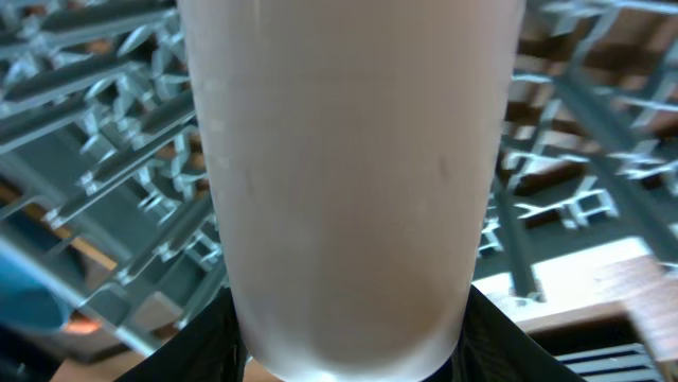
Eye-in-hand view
<question>Under 0.37 m from the camera, pixel (492, 244)? Reply YES or NO.</question>
<answer>YES</answer>
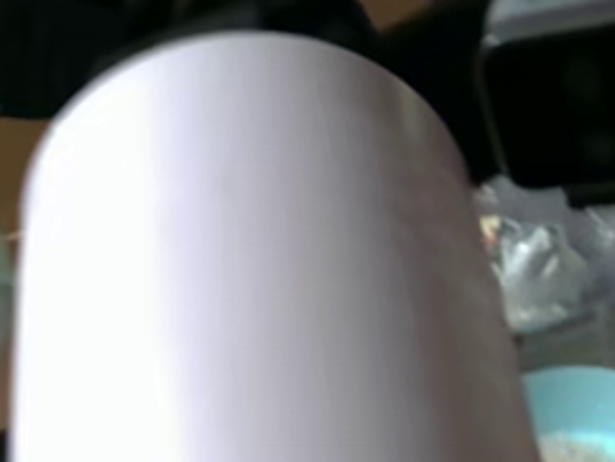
<question>Under 0.4 m from the camera, pixel (52, 62)? Reply YES or NO.</question>
<answer>YES</answer>
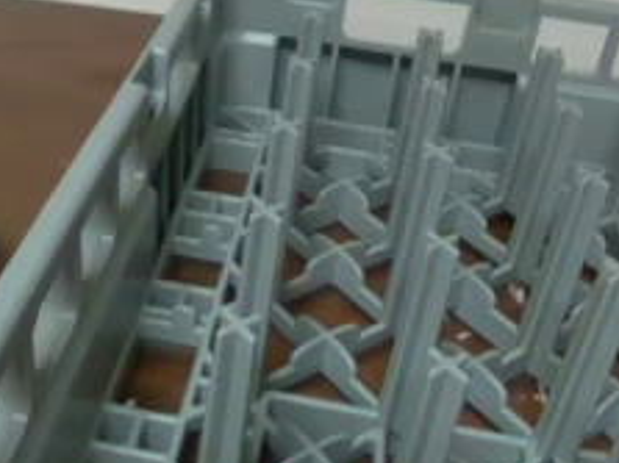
<question>Under 0.3 m from the camera, pixel (512, 217)? Reply YES or NO.</question>
<answer>NO</answer>
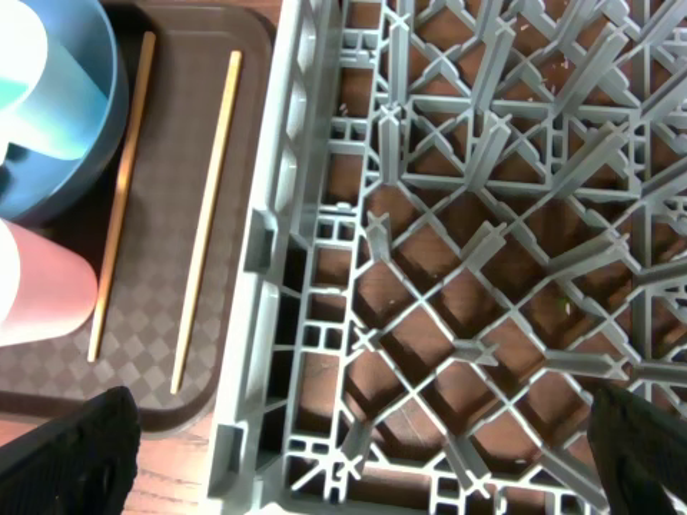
<question>Under 0.6 m from the camera, pixel (76, 102)? Reply YES or NO.</question>
<answer>YES</answer>
